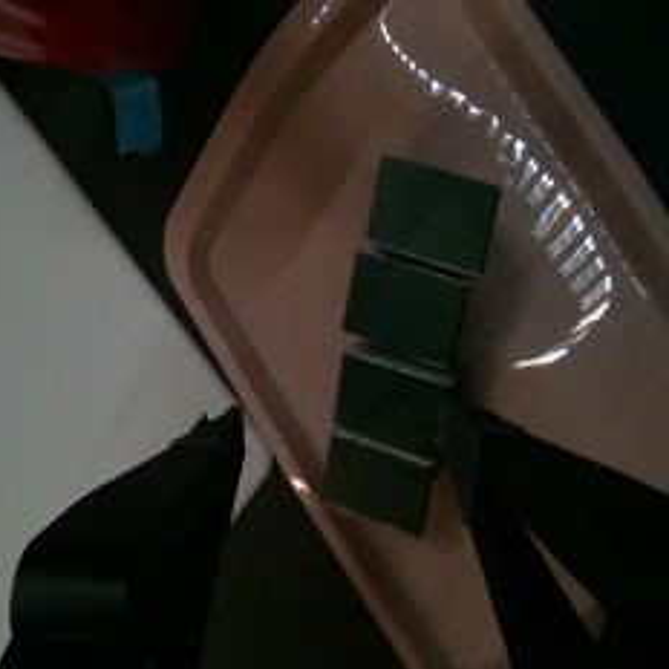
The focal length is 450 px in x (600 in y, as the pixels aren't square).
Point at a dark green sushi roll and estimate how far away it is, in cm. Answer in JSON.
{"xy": [402, 344], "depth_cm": 15.4}
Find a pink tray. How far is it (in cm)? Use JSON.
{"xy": [480, 607], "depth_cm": 19.3}
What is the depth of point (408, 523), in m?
0.158
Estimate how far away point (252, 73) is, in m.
0.176
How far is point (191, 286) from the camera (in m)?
0.194
